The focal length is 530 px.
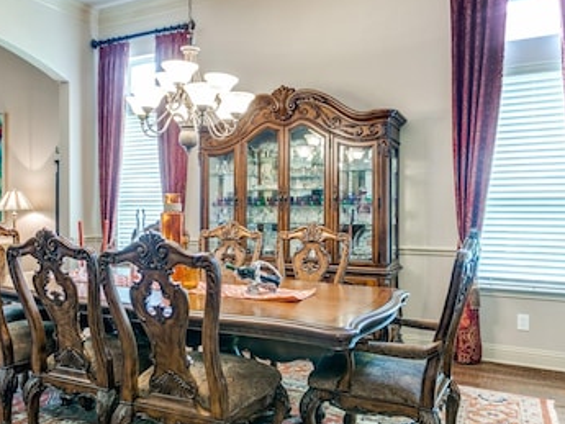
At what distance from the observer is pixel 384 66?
4533mm

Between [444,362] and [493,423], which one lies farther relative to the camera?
[493,423]

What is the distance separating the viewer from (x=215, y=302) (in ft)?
6.20

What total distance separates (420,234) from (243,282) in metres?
1.91

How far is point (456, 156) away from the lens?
4.19m

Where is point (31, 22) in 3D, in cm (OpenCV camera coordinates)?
(-248, -188, 496)

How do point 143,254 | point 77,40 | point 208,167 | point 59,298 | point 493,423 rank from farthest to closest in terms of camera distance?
point 77,40 > point 208,167 > point 493,423 > point 59,298 > point 143,254

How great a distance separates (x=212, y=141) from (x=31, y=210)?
10.3 ft

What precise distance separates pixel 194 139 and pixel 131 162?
9.24 feet

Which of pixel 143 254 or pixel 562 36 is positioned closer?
pixel 143 254

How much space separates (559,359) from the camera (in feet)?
13.4

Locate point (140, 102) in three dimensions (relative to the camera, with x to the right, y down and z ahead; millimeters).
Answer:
(-867, -664, 3104)

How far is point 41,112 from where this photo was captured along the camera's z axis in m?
6.37

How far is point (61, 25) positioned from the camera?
5328 millimetres

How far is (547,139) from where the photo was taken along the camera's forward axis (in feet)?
13.5

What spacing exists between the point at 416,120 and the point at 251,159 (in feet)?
4.56

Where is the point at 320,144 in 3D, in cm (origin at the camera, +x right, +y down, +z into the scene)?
(29, -54, 427)

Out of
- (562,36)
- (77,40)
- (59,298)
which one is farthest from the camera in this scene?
(77,40)

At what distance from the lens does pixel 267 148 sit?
14.6 ft

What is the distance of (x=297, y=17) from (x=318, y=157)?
4.80ft

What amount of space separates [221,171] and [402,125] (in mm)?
1560

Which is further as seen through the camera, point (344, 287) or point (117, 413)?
point (344, 287)

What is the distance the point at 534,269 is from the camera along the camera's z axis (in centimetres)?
415
